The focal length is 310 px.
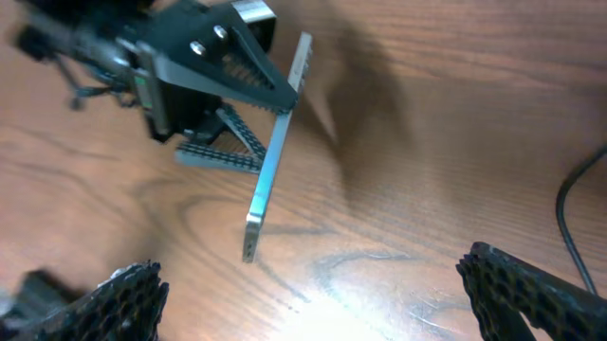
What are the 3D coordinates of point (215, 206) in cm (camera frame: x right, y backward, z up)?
(-10.5, -38.2, -4.7)

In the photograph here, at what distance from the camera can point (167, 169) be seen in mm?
432

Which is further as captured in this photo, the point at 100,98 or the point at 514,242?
the point at 100,98

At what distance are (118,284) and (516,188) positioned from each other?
0.974 ft

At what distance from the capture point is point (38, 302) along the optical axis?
444mm

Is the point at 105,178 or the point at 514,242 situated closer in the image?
the point at 514,242

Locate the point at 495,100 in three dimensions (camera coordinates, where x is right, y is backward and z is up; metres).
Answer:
(0.183, -0.286, 0.064)

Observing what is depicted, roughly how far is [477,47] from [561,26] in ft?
0.22

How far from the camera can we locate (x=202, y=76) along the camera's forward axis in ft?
0.57

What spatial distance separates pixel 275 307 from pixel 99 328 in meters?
0.27

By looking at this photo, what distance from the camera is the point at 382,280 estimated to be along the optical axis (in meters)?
0.29

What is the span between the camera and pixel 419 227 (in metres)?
0.28

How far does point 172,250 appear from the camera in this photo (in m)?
0.39

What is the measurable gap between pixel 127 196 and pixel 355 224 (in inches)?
13.39

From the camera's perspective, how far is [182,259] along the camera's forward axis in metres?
0.38

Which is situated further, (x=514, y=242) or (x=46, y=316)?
(x=46, y=316)

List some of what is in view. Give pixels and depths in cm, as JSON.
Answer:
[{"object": "phone", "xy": [275, 152], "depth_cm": 17.2}]

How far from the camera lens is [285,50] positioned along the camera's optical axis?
1.310 ft
